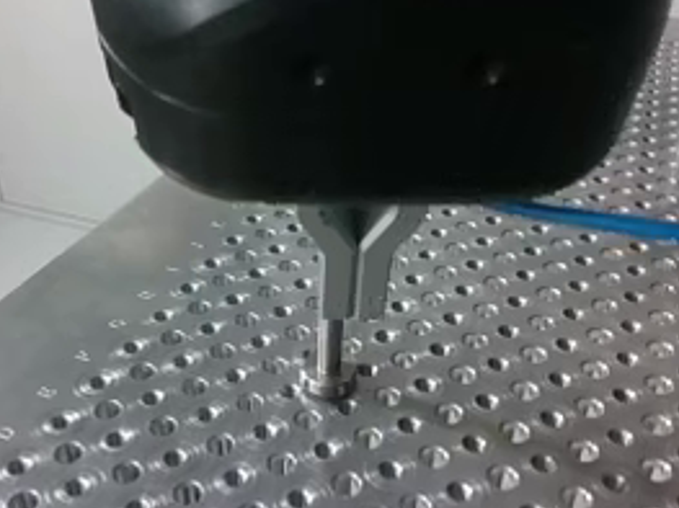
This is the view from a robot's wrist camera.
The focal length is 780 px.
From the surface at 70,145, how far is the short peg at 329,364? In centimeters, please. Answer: Best guess: 143.2 cm.
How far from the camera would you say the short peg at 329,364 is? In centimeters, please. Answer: 25.4 cm.
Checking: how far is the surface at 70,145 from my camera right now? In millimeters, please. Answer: Maybe 1556 mm.
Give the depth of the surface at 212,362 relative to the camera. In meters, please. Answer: That's 0.268 m.
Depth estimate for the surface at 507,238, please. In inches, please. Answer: The depth is 13.7 in.
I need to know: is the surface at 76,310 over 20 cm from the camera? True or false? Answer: true
